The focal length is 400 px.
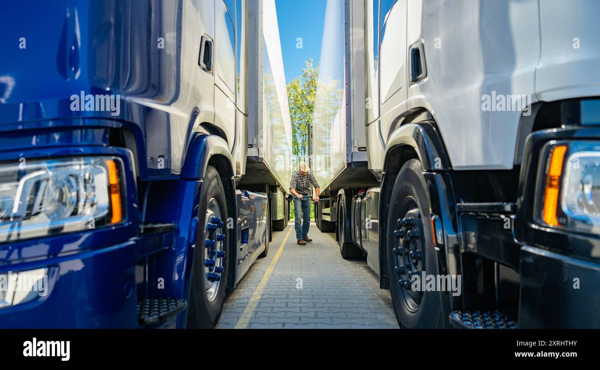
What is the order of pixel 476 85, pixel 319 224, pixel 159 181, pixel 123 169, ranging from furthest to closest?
pixel 319 224
pixel 159 181
pixel 476 85
pixel 123 169

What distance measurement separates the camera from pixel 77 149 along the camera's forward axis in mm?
1527

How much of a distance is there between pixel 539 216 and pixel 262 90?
4.71 metres

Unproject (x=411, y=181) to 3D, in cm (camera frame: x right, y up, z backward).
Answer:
(75, 2, -267)

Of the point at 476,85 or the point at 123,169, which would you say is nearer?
the point at 123,169

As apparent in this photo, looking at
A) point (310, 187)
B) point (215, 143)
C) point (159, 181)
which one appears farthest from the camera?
point (310, 187)

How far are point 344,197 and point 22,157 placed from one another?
19.8ft

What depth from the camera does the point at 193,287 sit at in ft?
8.11

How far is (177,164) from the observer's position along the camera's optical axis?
7.39ft

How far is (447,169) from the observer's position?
2246 millimetres

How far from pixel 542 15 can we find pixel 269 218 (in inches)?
290

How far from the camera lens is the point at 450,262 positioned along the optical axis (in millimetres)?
2143

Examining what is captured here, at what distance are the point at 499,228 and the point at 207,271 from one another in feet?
6.54

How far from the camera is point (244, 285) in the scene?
5133 mm

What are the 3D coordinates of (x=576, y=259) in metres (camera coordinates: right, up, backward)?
(0.95, -0.26, -1.37)

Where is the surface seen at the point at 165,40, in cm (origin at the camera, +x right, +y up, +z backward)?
(-72, 77, -212)

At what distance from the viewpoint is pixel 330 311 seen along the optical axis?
3.87 metres

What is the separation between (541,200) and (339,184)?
6247 mm

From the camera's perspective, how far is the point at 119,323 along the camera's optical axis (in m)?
1.58

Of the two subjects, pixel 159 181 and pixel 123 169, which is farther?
pixel 159 181

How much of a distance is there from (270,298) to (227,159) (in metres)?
1.89

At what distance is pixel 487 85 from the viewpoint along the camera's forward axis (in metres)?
1.90

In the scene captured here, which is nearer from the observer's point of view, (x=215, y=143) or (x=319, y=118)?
(x=215, y=143)
